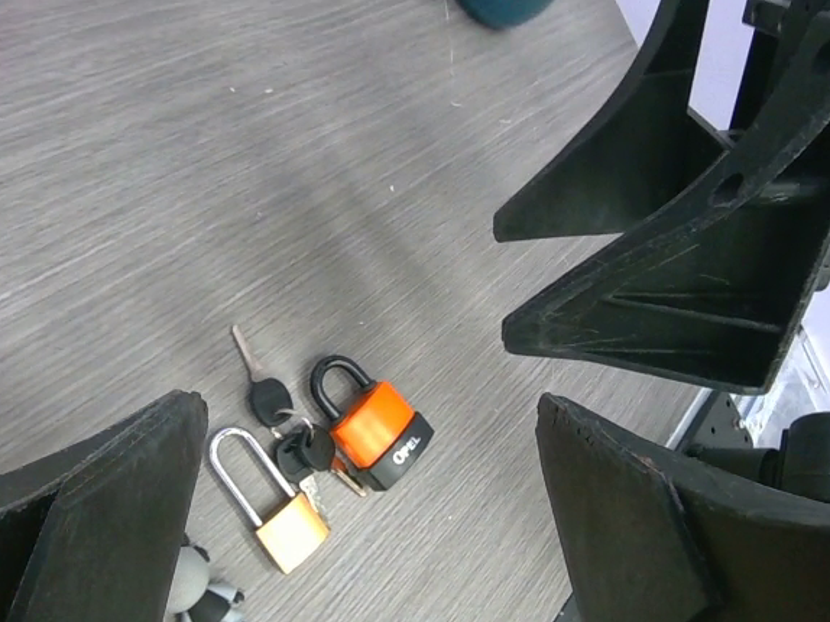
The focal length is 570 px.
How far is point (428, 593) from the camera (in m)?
0.319
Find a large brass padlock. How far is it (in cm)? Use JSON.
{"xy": [294, 531], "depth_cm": 26.8}
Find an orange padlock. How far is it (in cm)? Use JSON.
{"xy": [381, 436], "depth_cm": 29.4}
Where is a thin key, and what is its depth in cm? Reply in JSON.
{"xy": [269, 397], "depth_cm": 28.1}
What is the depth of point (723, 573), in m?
0.071
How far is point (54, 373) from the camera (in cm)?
23.7
